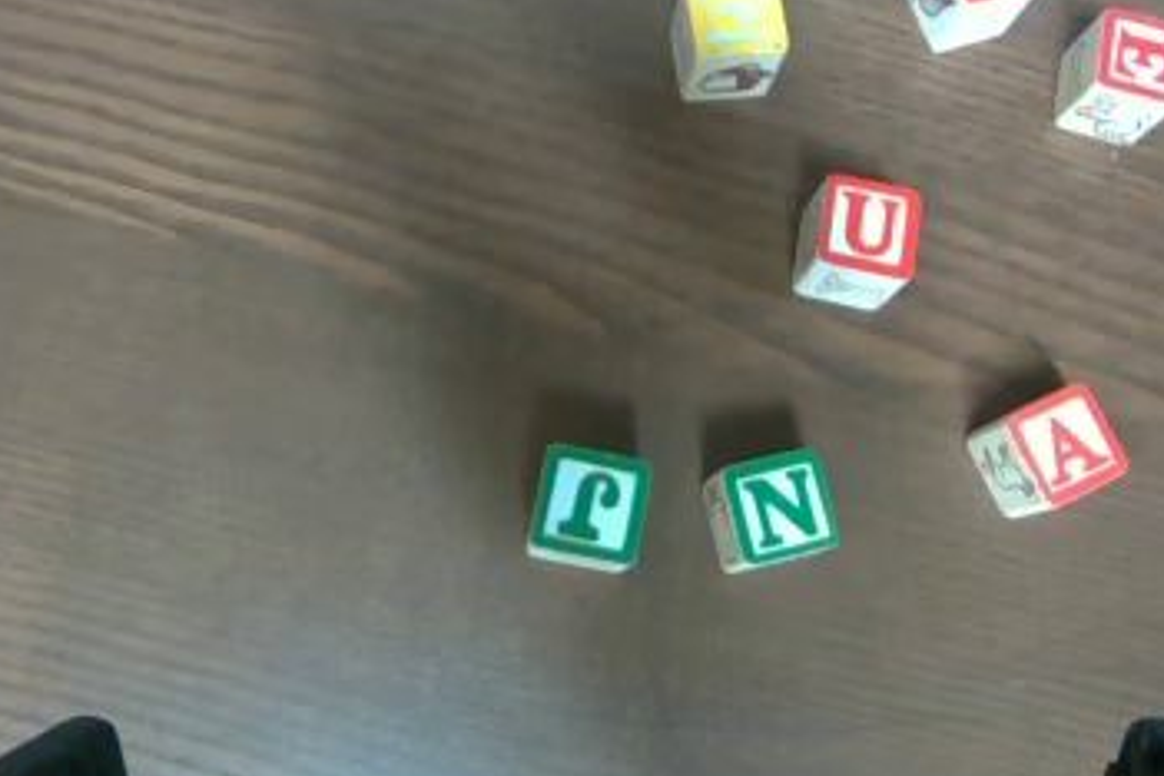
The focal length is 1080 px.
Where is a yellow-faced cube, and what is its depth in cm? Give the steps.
Pixel: (727, 34)
Edges: (673, 38), (789, 30)
Apparent size = √((789 − 673)² + (38 − 30)²) = 116 px
Physical size ≈ 3.7 cm
Depth = focal length × physical size ÷ apparent size = 1080 × 3.7 ÷ 116 = 34.4 cm
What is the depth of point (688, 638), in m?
0.329
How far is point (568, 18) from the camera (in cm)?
37.5
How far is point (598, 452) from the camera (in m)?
0.309
